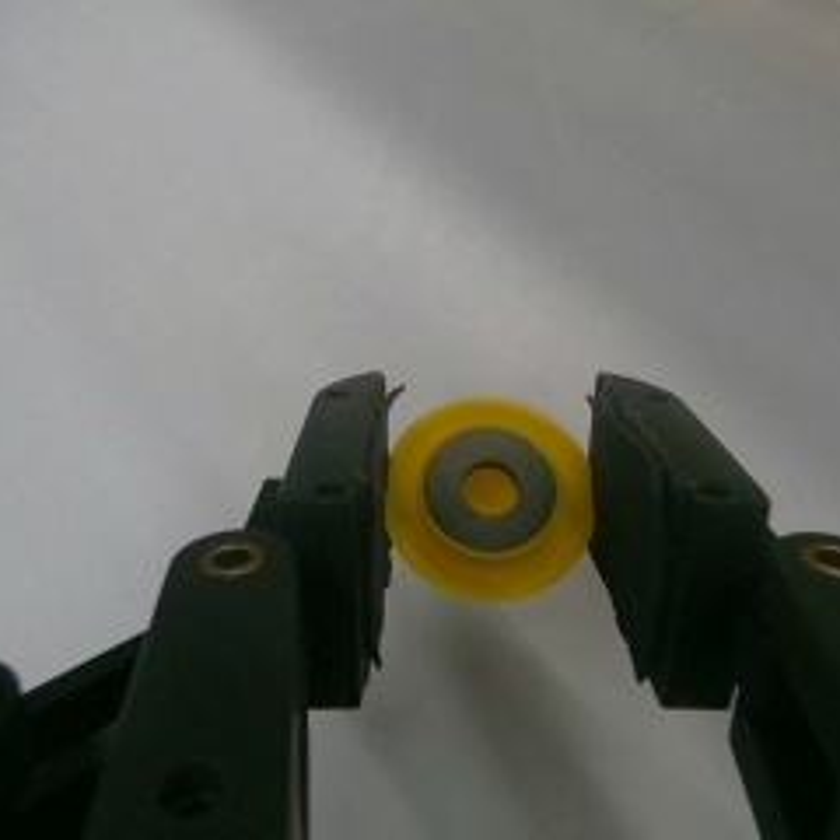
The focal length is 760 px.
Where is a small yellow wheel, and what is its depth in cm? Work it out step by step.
Location: (488, 509)
Endpoints: (490, 400), (490, 600)
Apparent size = 600 − 400 = 200 px
Actual size ≈ 2.3 cm
Depth = focal length × actual size ÷ apparent size = 760 × 2.3 ÷ 200 = 8.7 cm
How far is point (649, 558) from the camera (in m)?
0.077
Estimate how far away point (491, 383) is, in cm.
15.5
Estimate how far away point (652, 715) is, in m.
0.121
